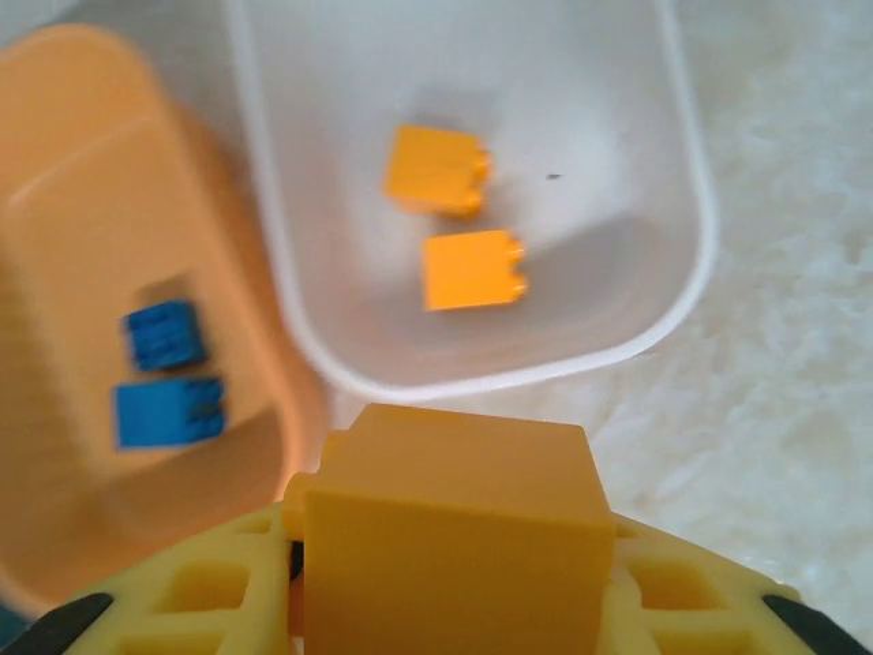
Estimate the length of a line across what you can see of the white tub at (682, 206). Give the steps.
Actual size ≈ 16.4 cm
Opposite edges: (266, 213), (697, 131)
Apparent size = √((697 − 266)² + (213 − 131)²) = 439 px
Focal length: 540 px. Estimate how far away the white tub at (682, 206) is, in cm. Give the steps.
Depth = focal length × actual size ÷ apparent size = 540 × 16.4 ÷ 439 = 20.2 cm
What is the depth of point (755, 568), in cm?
24.2
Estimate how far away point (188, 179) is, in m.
0.21
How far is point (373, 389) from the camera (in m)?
0.20
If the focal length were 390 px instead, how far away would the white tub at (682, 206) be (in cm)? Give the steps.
Depth = focal length × actual size ÷ apparent size = 390 × 16.4 ÷ 439 = 14.6 cm
